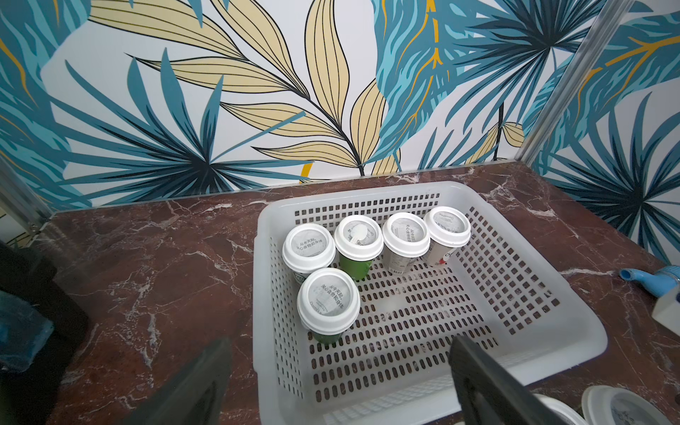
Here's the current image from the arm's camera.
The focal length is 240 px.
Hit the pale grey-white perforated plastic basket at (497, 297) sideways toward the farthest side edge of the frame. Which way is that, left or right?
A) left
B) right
A
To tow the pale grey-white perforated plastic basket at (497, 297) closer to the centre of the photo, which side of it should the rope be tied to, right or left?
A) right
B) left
B
